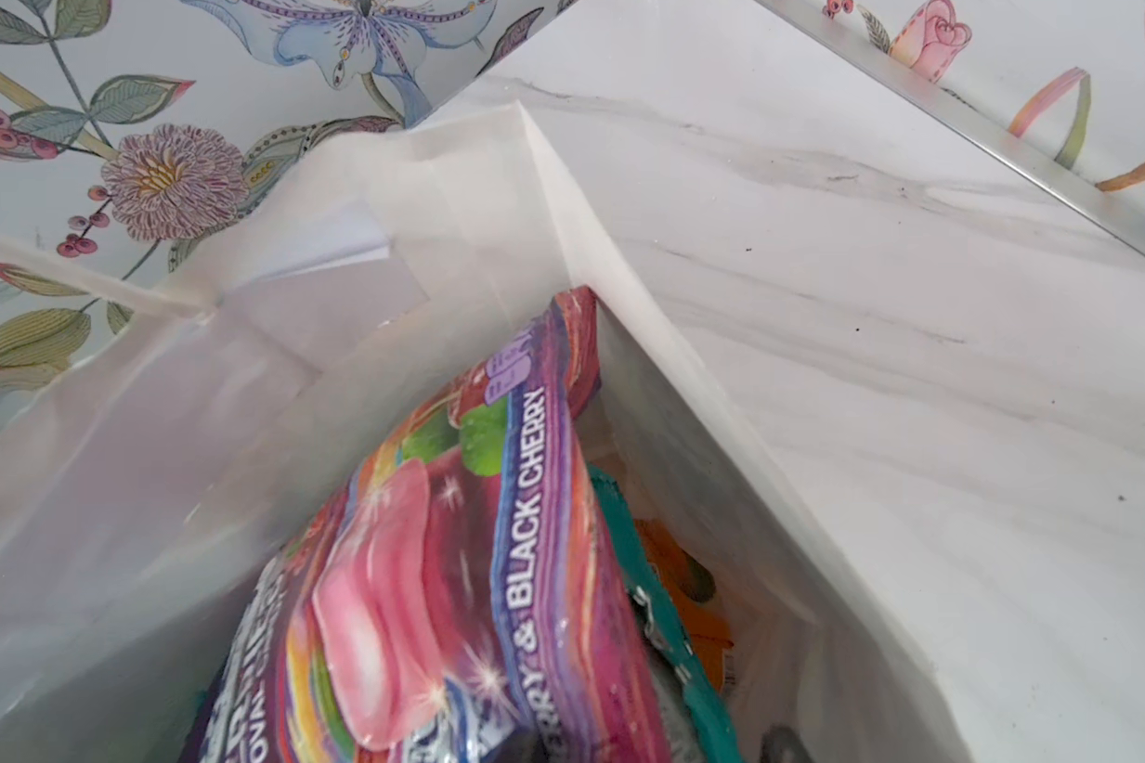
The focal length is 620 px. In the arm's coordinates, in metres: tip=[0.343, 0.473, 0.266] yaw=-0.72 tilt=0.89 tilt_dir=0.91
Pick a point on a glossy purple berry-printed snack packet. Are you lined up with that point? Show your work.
Glossy purple berry-printed snack packet: pixel (438, 620)
Where the gripper would land if lowered vertically: (641, 762)
Offset right in the image ≈ -0.036 m
Offset up in the image ≈ 0.020 m
Image right, in the arm's axes = (cos(yaw), sin(yaw)) = (cos(-0.72), sin(-0.72)) = (0.752, -0.659)
Image up, in the arm's axes = (-sin(yaw), cos(yaw)) = (0.659, 0.752)
Move = offset right * image right + offset up * image up = -0.036 * (0.752, -0.659) + 0.020 * (0.659, 0.752) = (-0.014, 0.039) m
New position = tip + move = (0.343, 0.473) + (-0.014, 0.039) = (0.329, 0.512) m
Length of the move = sqrt((-0.014)^2 + 0.039^2) = 0.041 m
Lined up (within 0.02 m)? 0.041 >= 0.02, so no
